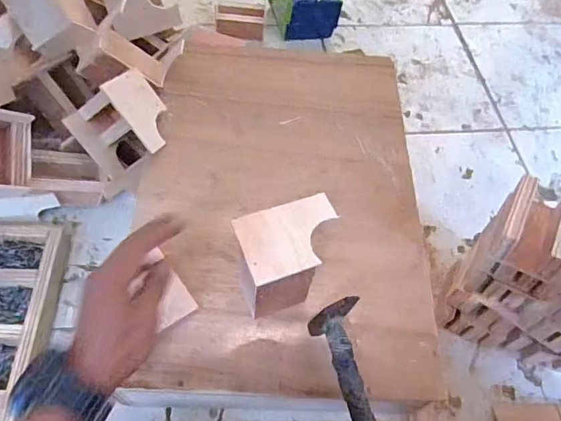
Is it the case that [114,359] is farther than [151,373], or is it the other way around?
[151,373]

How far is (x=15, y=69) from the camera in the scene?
59.7cm

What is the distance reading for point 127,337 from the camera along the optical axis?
35.2 cm

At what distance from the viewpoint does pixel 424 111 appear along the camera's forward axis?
0.866 meters

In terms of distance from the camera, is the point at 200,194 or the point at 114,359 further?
the point at 200,194

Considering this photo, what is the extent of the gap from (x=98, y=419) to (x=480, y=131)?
0.770 m

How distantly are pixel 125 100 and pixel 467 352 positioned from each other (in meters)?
0.558

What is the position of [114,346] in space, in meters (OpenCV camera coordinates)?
(-0.122, 0.100, 0.346)

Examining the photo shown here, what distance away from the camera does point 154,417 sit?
568 millimetres

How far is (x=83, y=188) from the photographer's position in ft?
2.099

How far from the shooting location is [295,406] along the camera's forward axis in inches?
22.96

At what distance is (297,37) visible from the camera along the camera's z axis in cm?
90.9

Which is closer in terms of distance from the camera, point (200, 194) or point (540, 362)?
point (200, 194)

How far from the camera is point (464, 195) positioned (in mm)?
780

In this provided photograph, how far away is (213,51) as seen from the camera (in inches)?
28.80

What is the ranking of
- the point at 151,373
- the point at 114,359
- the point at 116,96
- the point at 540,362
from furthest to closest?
the point at 540,362
the point at 116,96
the point at 151,373
the point at 114,359

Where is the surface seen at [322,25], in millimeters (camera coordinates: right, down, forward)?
(81, -359, 900)

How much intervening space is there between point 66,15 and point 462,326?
656mm

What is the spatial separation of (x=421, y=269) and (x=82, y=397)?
0.378 m

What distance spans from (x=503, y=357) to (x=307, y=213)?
38.6cm

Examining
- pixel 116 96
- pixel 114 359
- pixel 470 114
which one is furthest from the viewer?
pixel 470 114

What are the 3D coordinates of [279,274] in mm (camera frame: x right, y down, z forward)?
(-1, 57, 427)

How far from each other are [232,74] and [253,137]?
0.140 meters
